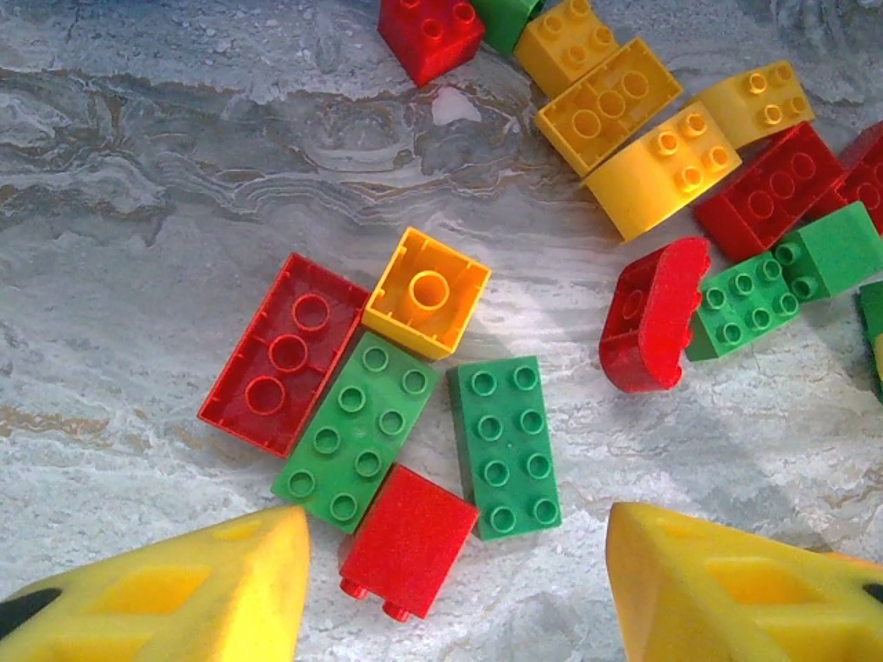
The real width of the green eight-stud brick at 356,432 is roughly 3.1 centimetres.
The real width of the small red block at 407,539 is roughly 3.2 centimetres.
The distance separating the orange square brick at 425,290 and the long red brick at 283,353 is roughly 5.4 centimetres.
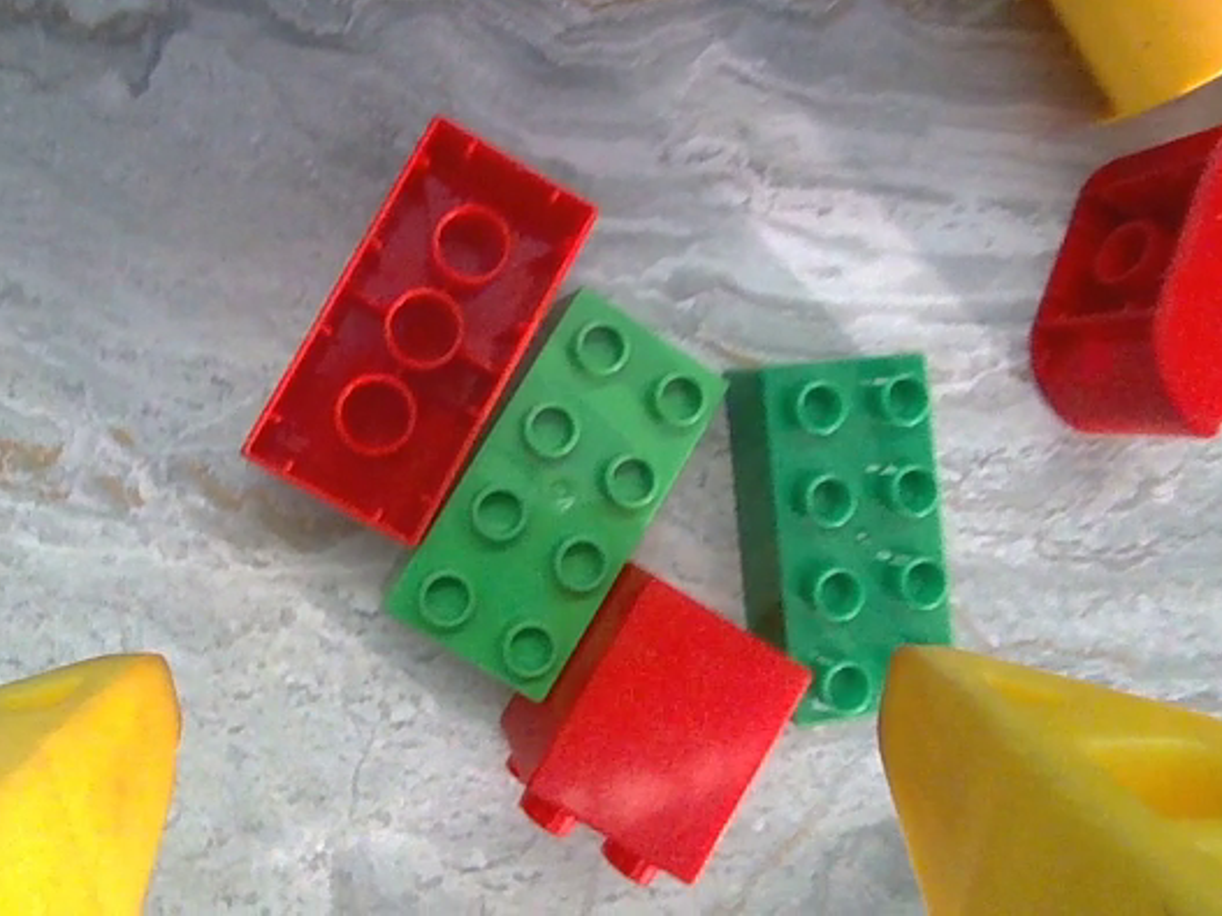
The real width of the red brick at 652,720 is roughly 3.3 centimetres.
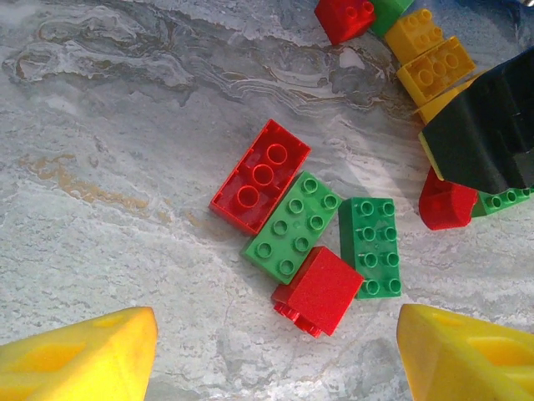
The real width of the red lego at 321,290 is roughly 4.7 centimetres.
